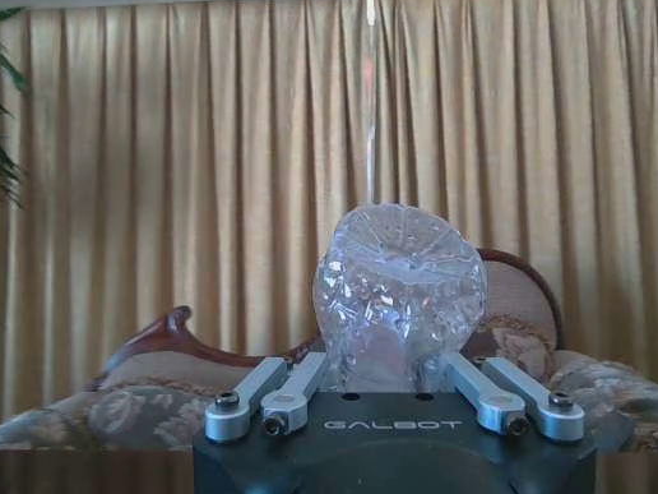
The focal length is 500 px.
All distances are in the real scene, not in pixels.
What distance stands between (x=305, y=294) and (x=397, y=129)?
887 mm

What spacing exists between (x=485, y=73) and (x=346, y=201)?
2.994ft

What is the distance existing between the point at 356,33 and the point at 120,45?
117.1 cm

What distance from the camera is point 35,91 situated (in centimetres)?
250.7

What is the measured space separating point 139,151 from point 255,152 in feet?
1.894

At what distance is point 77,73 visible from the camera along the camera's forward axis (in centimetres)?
249.5

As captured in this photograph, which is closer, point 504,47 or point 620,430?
point 620,430

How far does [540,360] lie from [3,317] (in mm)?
2427

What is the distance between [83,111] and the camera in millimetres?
2485

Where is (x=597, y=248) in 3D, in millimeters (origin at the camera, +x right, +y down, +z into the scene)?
(1241, 6, 2244)

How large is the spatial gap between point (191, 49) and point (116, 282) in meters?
1.197

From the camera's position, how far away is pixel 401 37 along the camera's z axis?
236.9 cm

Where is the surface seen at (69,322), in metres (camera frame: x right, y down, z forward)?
(-1.247, 0.362, 2.454)

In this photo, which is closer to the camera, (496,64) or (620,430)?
(620,430)

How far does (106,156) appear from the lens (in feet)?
8.102

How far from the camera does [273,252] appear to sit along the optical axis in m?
2.361

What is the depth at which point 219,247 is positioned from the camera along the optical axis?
240.2cm

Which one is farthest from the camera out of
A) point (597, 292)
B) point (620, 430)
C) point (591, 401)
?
point (597, 292)

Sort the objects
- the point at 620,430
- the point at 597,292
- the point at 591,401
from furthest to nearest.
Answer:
the point at 597,292
the point at 591,401
the point at 620,430

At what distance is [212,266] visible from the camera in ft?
7.898

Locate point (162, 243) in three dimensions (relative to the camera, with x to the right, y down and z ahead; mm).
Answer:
(-800, -20, 2442)

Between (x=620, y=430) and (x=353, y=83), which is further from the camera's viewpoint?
(x=353, y=83)

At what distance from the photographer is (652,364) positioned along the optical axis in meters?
2.176
